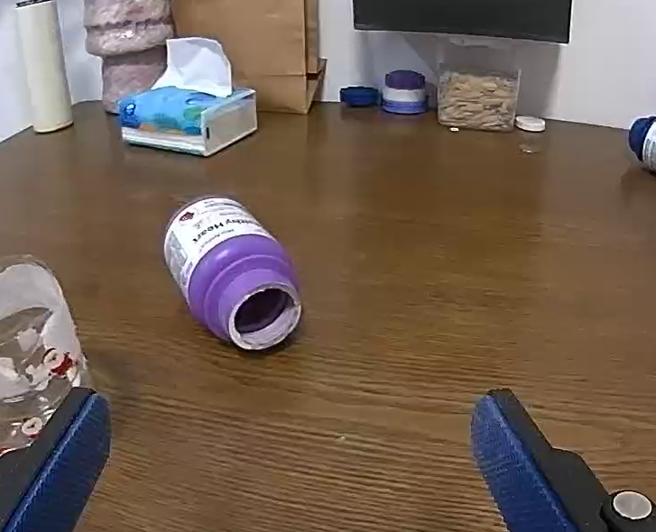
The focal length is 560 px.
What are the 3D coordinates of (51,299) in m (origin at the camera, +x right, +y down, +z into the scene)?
(-0.109, 0.014, 0.200)

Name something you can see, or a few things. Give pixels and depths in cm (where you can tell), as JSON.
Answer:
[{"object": "purple bottle", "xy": [233, 271], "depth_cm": 28.0}, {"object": "tabletop", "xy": [391, 262], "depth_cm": 39.2}, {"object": "clear cup", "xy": [0, 348]}]

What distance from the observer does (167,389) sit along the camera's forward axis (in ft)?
0.927

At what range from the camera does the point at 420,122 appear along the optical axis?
67.5cm

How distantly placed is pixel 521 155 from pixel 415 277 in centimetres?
28.3

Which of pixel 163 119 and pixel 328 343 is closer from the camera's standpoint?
pixel 328 343

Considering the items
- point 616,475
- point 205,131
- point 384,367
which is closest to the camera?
point 616,475

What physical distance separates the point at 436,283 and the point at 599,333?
0.115 metres

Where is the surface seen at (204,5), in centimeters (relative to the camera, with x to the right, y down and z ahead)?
(-16.6, -35.6, 68.7)

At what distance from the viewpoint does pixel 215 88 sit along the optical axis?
589 mm

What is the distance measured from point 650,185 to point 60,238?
577mm

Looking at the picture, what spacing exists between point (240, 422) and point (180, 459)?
0.036 meters

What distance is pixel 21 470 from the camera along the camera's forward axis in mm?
78

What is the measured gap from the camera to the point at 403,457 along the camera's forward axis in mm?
245

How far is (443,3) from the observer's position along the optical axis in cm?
55.5

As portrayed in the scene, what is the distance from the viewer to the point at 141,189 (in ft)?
1.683

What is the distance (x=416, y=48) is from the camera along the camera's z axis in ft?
2.327

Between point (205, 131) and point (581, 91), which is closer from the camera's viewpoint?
point (205, 131)
